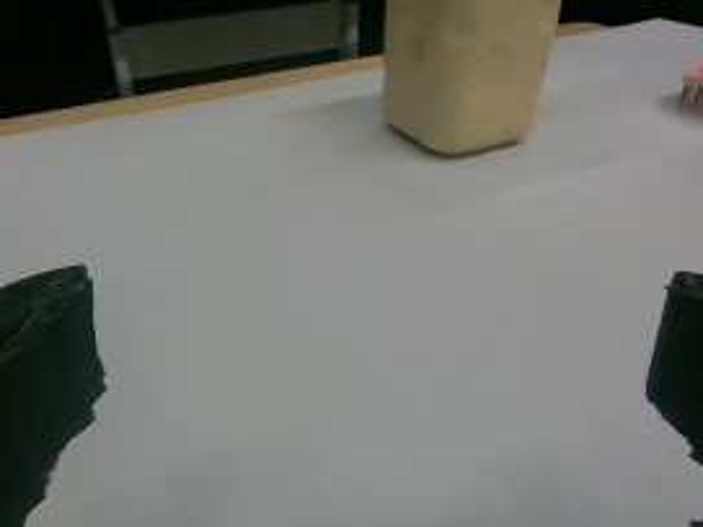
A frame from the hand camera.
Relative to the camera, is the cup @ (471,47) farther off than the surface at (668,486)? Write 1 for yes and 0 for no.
1
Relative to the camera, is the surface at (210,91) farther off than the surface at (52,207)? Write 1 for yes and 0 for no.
1
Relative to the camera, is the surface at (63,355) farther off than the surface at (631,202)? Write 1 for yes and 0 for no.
0
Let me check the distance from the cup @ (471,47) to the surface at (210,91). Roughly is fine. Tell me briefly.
My estimate is 28 cm.
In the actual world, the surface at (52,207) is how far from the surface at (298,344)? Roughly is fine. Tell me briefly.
Close to 18 cm.
